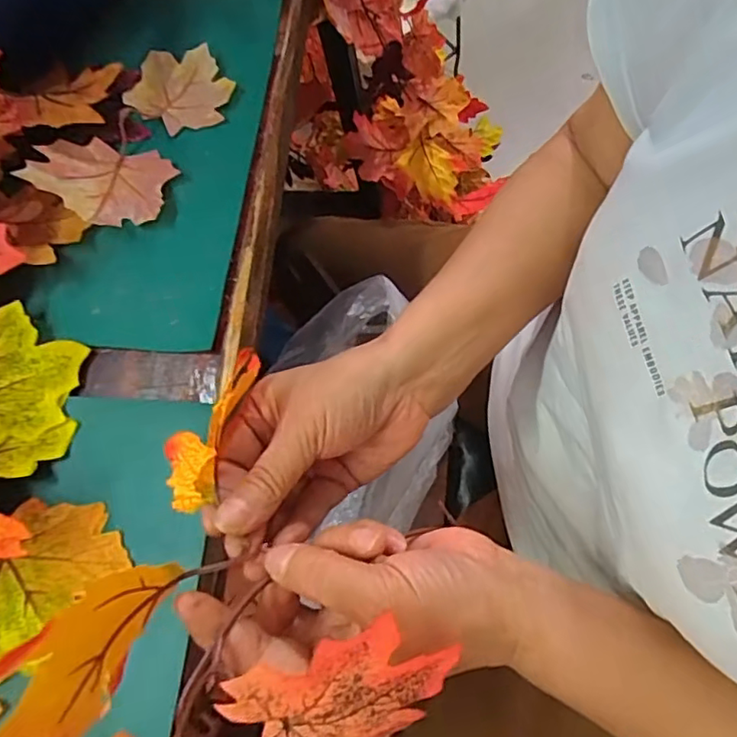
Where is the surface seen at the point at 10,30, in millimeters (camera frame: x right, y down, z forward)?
(-243, -233, 422)

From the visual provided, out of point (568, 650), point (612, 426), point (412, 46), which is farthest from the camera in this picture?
point (412, 46)

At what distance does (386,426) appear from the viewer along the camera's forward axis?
0.303m

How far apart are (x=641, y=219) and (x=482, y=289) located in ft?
0.315

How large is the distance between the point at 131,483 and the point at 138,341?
8.8cm

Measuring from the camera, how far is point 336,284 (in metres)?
0.584

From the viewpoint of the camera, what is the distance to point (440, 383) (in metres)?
0.307

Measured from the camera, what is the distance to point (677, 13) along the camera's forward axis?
0.222 meters

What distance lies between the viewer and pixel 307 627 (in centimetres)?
28.5

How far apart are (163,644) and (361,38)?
56.8 centimetres

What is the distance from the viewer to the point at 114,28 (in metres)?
0.465

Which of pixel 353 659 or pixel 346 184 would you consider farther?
pixel 346 184

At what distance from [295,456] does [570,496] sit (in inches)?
7.27

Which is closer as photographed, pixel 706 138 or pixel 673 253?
pixel 706 138

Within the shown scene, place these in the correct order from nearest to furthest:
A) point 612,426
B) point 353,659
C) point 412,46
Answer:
1. point 353,659
2. point 612,426
3. point 412,46

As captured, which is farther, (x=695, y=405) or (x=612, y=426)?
(x=612, y=426)

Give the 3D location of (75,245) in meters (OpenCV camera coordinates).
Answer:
(-0.188, -0.081, 0.404)

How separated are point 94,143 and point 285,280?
24.6 cm

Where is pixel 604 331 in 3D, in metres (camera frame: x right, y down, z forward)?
(0.119, -0.019, 0.281)

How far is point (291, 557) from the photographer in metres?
0.261

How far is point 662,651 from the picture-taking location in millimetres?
259

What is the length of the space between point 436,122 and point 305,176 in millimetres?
430

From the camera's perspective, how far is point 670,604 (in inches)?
9.85
